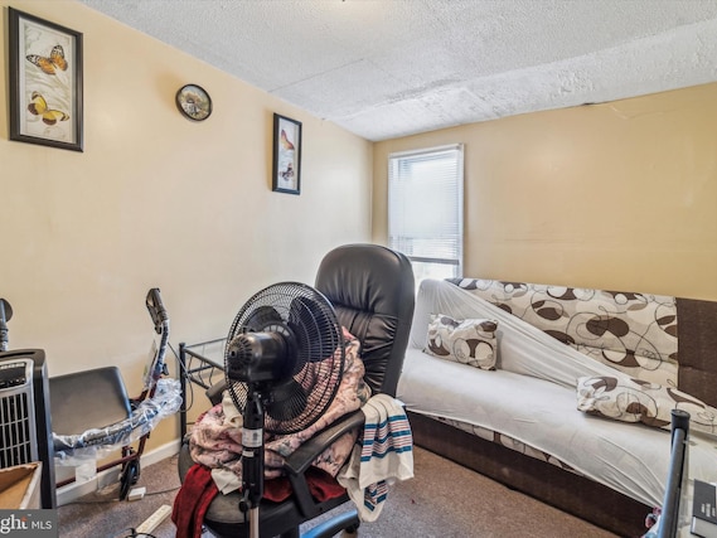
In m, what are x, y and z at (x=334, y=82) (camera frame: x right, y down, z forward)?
(-0.15, -1.18, 2.26)

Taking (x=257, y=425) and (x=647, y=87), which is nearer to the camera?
(x=257, y=425)

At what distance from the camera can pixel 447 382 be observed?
2092mm

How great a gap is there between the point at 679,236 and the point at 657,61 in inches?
39.4

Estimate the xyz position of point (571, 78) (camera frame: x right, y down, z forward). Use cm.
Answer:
(128, -114, 207)

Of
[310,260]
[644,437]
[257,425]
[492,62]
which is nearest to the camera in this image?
[257,425]

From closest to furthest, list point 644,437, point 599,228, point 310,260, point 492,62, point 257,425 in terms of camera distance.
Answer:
point 257,425, point 644,437, point 492,62, point 599,228, point 310,260

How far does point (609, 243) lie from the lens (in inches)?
90.5

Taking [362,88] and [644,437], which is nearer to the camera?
[644,437]

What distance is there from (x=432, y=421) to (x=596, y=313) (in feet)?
3.97

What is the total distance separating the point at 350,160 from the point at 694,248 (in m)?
2.53

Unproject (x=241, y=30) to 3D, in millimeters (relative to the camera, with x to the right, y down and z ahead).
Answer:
(-570, -1165, 1764)

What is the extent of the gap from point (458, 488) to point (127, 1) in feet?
9.26

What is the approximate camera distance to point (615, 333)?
2.04m

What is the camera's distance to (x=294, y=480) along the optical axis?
3.34ft

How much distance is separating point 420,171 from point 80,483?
3042 millimetres

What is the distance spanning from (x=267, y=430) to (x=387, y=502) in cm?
106

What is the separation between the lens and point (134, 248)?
189 cm

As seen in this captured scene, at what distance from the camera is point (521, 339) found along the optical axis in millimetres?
2300

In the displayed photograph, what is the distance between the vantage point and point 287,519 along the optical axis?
3.41 ft

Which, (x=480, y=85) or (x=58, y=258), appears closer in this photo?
(x=58, y=258)

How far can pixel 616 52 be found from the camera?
5.80 feet

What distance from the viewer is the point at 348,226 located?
321 cm
